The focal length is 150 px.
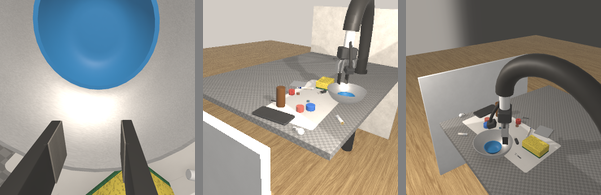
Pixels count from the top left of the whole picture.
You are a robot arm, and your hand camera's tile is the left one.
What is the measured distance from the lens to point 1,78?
0.110 metres

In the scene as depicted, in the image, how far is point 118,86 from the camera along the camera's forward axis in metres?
0.134

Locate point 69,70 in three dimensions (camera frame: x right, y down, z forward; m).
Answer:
(-0.021, -0.020, 0.114)

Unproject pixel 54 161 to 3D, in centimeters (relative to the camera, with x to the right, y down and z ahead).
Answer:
(-2.0, 3.0, 7.1)

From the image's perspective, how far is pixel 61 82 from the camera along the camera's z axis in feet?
0.435

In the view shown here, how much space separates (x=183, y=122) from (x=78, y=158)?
0.257 feet

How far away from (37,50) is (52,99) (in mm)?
41

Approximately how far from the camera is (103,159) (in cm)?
10.6

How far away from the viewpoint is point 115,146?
0.371ft

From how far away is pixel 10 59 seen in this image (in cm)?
11.4

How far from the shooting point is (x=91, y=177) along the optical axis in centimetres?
18.5

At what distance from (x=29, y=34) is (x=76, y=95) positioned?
5.9 cm

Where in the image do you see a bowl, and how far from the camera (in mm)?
(152, 99), 121 mm

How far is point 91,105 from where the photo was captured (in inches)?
5.25

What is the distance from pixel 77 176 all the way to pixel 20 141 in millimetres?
111
